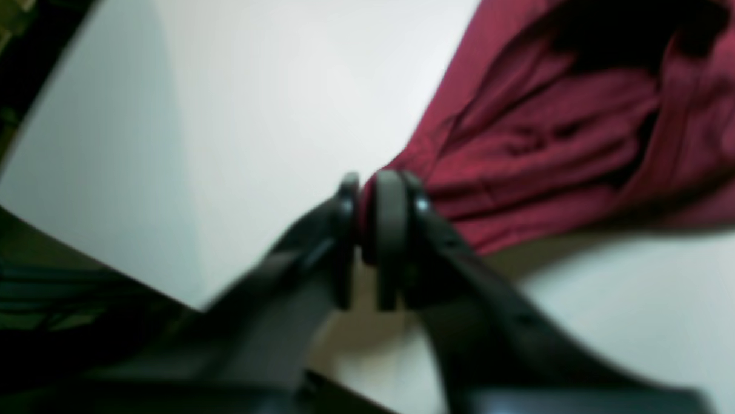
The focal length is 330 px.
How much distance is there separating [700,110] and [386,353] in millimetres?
190

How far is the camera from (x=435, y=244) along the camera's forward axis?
0.282 feet

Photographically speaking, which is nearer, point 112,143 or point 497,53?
point 497,53

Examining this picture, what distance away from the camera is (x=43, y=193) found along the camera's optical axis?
0.214 metres

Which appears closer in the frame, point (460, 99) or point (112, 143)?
point (460, 99)

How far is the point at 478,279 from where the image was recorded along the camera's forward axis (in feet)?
0.236

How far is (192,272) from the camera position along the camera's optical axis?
0.189m

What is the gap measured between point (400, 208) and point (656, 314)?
0.155 meters

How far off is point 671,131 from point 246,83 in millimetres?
236

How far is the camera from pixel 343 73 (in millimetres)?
211

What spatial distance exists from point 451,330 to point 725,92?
18.1 cm

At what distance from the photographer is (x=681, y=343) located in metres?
0.155

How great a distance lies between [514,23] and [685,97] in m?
0.087

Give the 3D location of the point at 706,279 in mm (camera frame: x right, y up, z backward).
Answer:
(171, -37, -159)

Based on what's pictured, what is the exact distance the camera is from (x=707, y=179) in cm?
15.1

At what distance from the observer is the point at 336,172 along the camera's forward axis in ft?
0.639

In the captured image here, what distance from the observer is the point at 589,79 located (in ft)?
0.540

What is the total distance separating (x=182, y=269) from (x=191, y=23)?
0.564ft

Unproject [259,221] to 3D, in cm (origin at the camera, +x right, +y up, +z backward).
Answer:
(-6.3, -0.9, -19.2)

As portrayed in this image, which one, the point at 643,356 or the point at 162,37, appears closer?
the point at 643,356

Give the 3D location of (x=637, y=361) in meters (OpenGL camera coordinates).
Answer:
(0.132, -0.076, -0.155)
